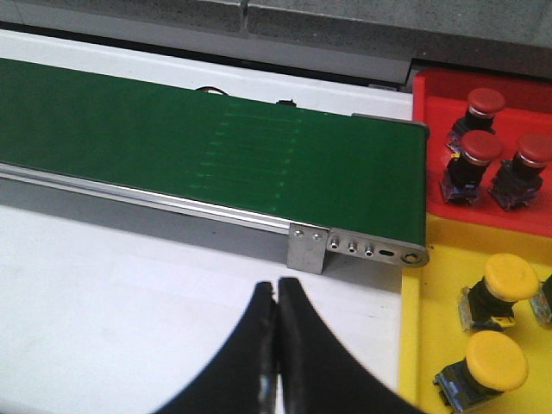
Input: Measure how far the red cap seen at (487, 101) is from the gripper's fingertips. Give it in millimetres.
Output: About 415 mm
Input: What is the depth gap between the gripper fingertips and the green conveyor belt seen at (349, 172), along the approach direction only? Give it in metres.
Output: About 0.273 m
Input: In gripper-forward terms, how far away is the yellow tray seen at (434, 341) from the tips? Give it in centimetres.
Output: About 19.5 cm
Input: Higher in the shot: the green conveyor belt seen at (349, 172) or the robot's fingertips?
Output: The green conveyor belt seen at (349, 172)
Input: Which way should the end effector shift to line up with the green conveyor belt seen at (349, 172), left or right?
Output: Right
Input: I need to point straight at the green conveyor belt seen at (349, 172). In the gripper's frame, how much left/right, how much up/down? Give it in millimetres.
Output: Right 65 mm, down 44 mm
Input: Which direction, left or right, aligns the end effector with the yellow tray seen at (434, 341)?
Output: Right
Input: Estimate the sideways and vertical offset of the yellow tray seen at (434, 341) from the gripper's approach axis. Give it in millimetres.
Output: Right 130 mm, down 167 mm
